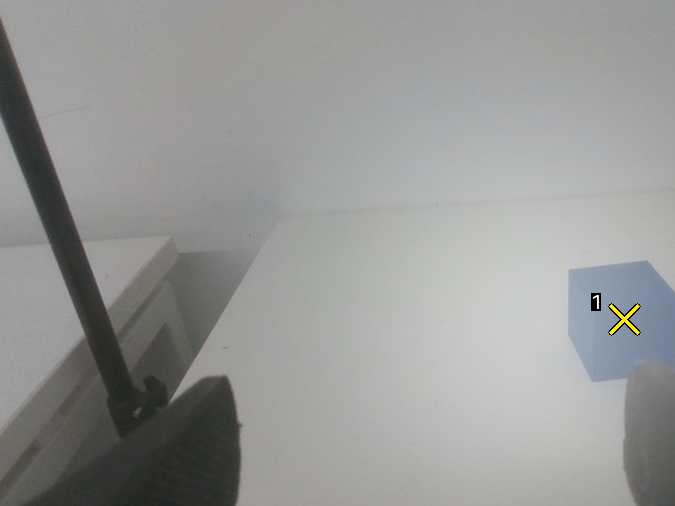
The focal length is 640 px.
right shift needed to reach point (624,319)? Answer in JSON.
{"answer": true}

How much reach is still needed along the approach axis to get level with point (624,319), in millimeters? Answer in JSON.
{"answer_mm": 226}

